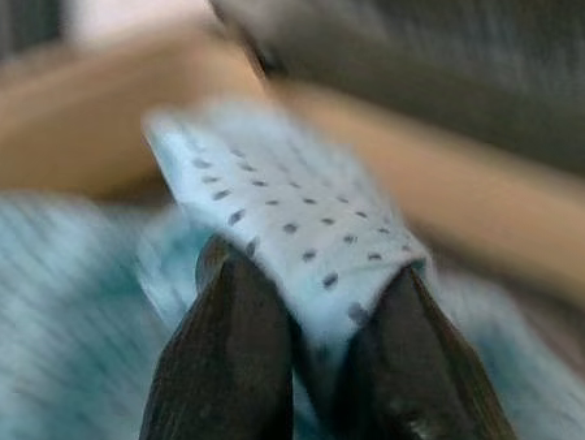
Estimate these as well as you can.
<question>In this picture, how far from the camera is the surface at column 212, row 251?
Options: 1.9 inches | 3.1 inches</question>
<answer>3.1 inches</answer>
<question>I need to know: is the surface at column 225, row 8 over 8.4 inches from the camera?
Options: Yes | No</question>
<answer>Yes</answer>
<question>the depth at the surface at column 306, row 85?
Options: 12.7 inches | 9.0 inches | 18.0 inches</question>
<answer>18.0 inches</answer>
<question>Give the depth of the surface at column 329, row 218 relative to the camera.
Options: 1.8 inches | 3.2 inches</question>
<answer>3.2 inches</answer>
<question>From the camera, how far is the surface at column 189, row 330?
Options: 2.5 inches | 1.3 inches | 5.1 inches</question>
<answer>2.5 inches</answer>
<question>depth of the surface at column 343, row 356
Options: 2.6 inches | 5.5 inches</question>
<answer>2.6 inches</answer>
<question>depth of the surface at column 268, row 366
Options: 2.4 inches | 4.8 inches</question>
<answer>2.4 inches</answer>
